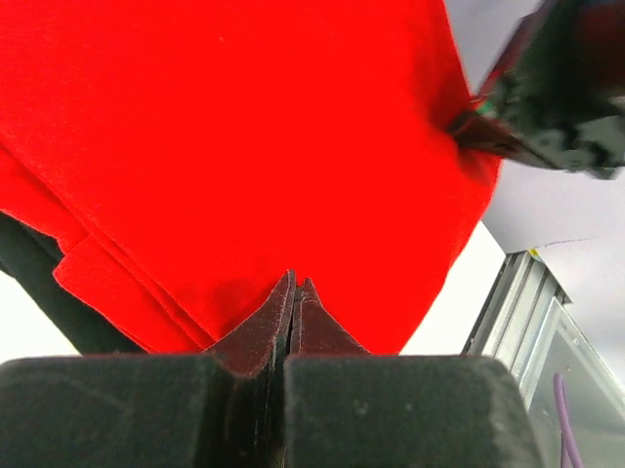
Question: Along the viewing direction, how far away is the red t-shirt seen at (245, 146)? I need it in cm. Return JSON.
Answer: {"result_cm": 17.6}

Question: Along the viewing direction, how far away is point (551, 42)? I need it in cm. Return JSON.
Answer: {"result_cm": 15.4}

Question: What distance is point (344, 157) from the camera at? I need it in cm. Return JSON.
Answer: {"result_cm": 19.9}

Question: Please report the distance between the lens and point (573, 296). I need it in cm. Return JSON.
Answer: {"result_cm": 45.6}

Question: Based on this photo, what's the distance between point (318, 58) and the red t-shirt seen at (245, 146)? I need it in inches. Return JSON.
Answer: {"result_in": 2.5}

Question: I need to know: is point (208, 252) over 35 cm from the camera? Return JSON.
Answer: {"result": false}

